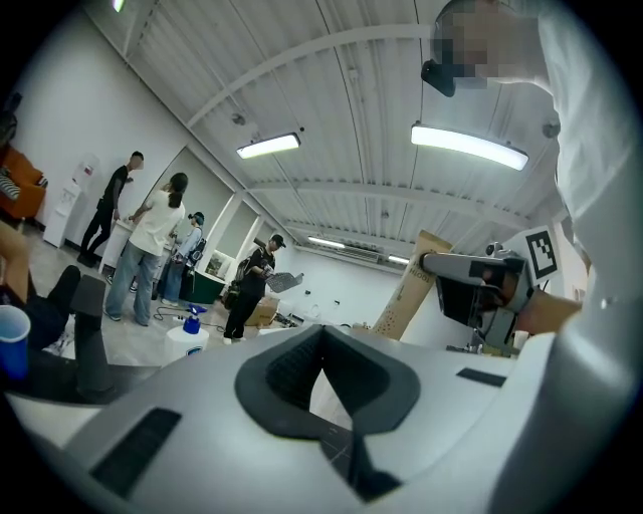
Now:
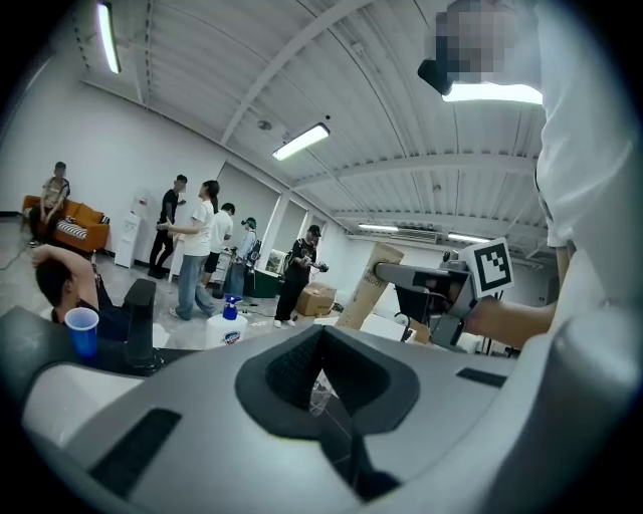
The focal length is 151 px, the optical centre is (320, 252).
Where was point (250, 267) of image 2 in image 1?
[190, 267]
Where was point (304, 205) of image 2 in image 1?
[257, 209]
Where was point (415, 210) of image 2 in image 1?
[362, 231]
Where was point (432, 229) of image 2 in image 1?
[375, 250]
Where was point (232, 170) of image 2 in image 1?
[190, 156]
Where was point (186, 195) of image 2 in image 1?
[137, 174]
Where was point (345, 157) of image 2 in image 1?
[307, 170]
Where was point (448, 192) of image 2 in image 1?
[394, 220]
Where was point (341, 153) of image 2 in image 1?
[305, 165]
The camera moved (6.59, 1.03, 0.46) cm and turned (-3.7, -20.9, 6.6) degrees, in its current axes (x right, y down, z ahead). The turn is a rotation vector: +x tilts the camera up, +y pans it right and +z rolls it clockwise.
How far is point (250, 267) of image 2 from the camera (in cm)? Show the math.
In image 1: (190, 267)
Lens distortion: too large to triangulate
Estimated depth ≈ 248.5 cm
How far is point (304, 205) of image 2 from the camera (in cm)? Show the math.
In image 1: (257, 209)
Lens distortion: small
With the camera's turn undone = (257, 209) rotated by (3.7, 20.9, -6.6) degrees = (310, 206)
Parallax in x = 310 - 304 = 6 px, too small to triangulate
Estimated depth ≈ 425.3 cm
